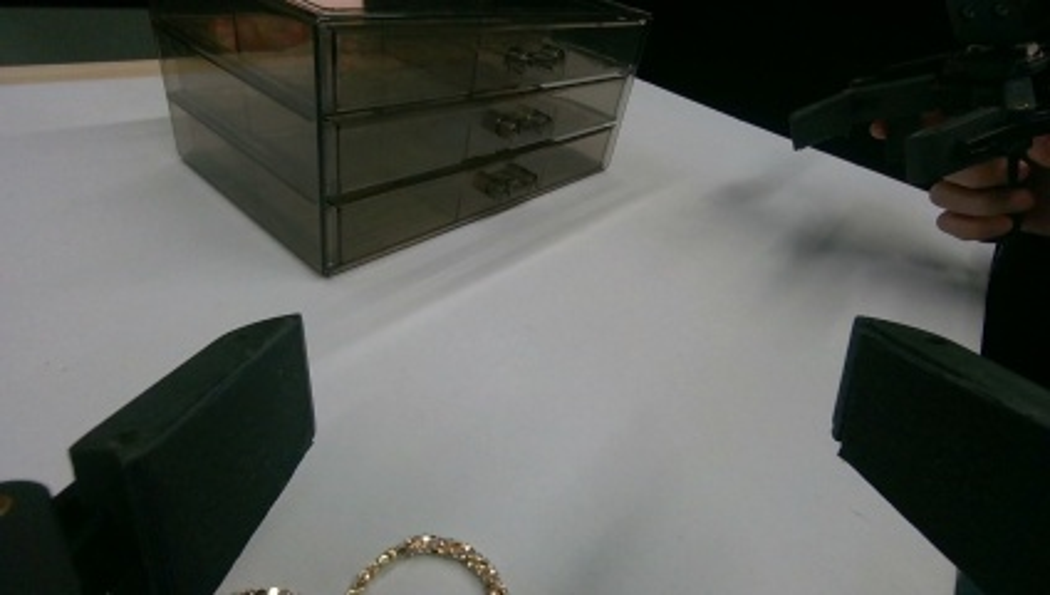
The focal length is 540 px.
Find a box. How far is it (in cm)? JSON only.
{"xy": [377, 117], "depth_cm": 21.2}
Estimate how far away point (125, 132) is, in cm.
29.5
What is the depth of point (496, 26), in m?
0.235
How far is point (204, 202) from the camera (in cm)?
26.1
